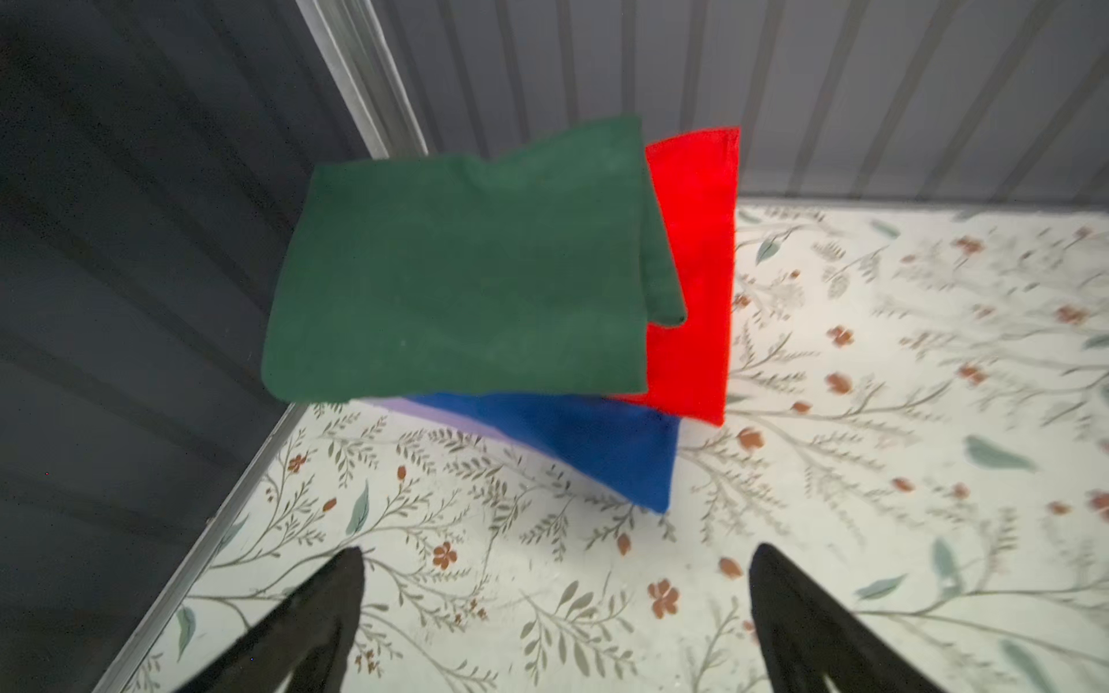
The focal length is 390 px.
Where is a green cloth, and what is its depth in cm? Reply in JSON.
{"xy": [471, 275], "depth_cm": 23.7}
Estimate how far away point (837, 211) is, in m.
0.356
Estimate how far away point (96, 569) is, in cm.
25.4
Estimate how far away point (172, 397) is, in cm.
28.6
